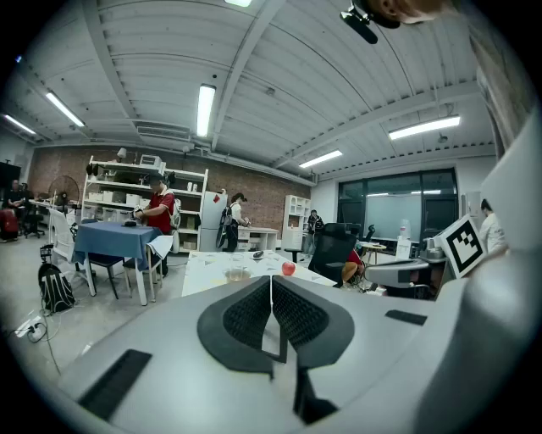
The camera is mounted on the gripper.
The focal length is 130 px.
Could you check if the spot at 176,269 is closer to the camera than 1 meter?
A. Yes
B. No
B
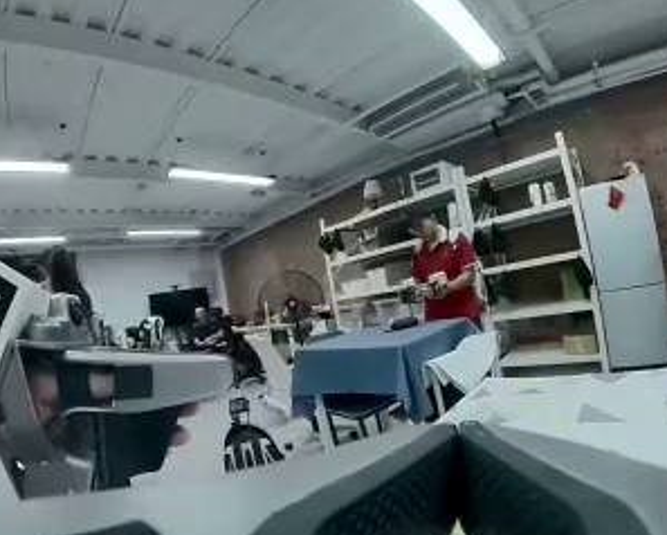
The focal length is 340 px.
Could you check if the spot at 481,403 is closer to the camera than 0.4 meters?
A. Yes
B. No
B
